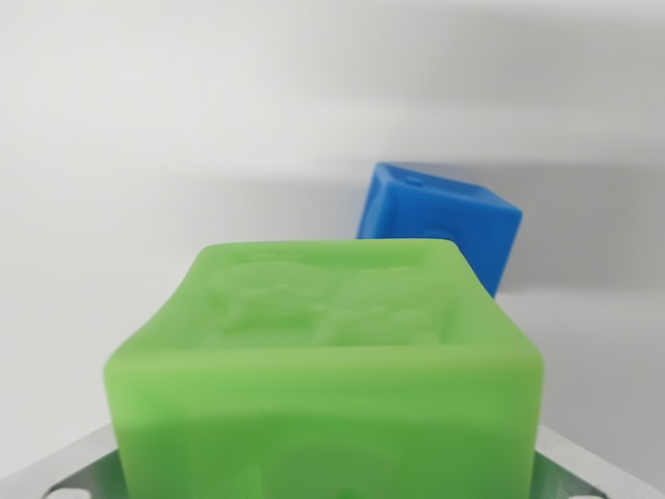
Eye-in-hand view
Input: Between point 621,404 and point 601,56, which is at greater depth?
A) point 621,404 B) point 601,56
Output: A
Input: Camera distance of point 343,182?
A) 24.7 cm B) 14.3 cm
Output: A
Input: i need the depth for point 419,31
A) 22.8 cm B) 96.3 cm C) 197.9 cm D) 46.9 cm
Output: A
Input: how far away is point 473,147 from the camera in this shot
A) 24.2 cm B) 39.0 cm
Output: A
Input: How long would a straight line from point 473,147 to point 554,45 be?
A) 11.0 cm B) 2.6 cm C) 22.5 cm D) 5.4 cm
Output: D
